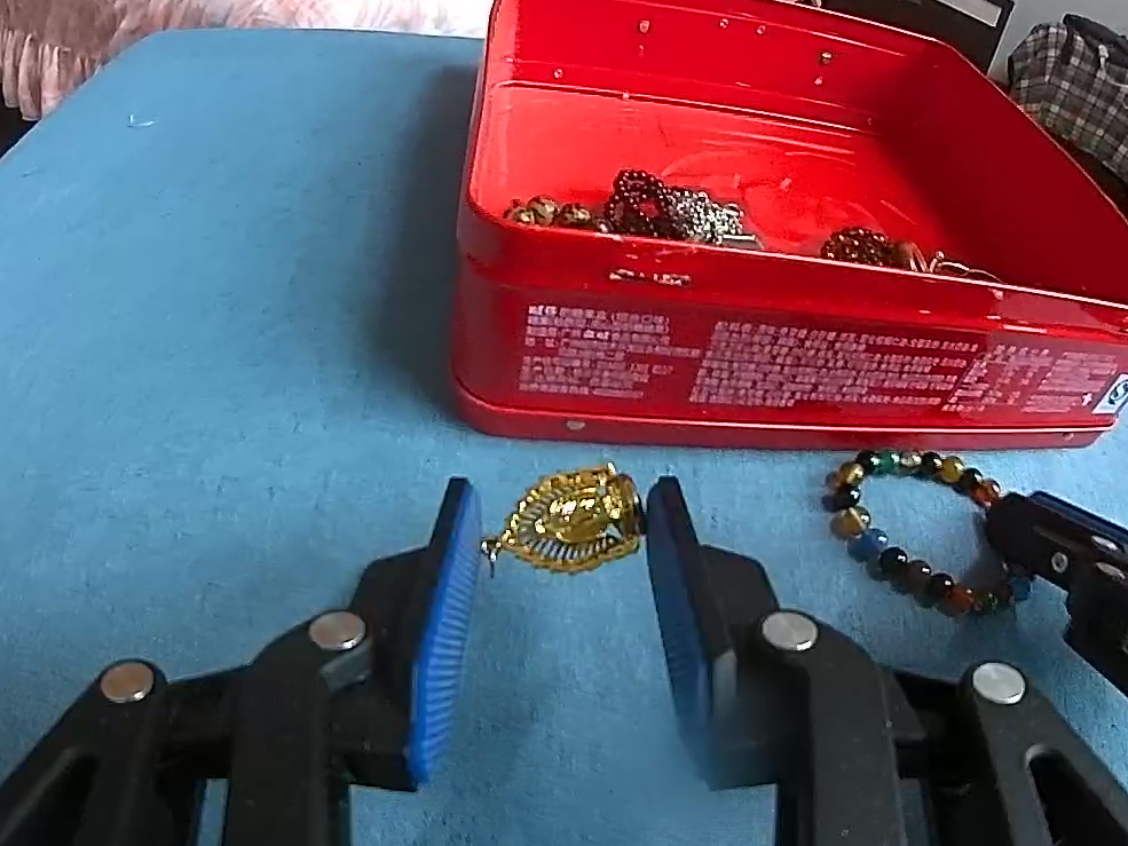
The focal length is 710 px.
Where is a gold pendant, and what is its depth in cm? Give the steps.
Location: (574, 522)
Edges: (550, 474), (572, 572)
Size in pixels = √((572 - 550)² + (572 - 474)²) = 100 px
Actual size ≈ 1.8 cm
Distance = focal length × actual size / size in pixels = 710 × 1.8 / 100 = 12.8 cm
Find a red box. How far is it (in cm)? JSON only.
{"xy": [817, 119], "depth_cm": 36.0}
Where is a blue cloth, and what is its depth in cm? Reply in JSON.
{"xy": [142, 409], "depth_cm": 17.2}
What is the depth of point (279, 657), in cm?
7.0
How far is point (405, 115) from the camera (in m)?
0.313
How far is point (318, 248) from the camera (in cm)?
23.2
